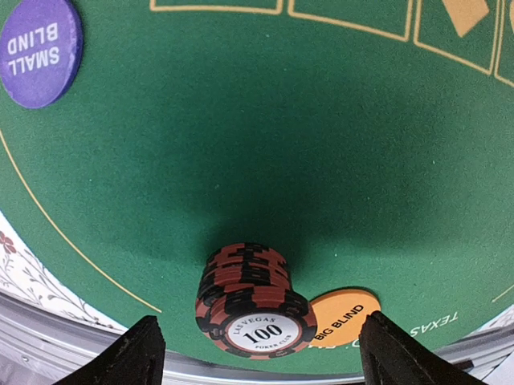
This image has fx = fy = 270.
Query: Which way does the purple disc seen at (42, 39) need to move relative to the camera to reach the orange button seen at (341, 310), farther or closer?
Result: farther
Query: Horizontal direction for moving the orange button seen at (341, 310) to the purple disc seen at (42, 39)? (left/right)
Result: left
Query: In screen terms, is the orange button seen at (341, 310) up or down from the purple disc seen at (42, 39)?
Result: down
